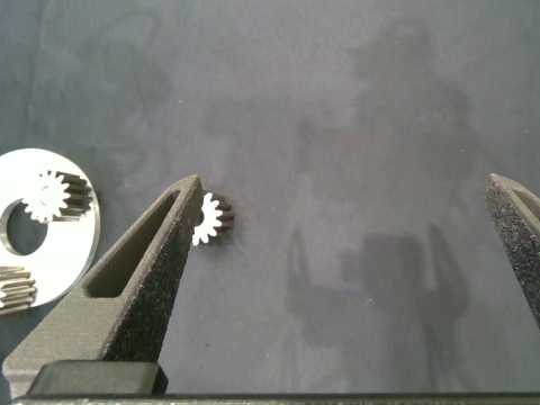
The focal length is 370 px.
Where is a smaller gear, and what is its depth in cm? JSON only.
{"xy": [59, 200], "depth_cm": 28.0}
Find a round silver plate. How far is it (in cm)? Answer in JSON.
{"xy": [59, 263], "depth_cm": 30.5}
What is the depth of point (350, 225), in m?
0.278
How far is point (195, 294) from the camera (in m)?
0.293
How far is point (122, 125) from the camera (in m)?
0.317
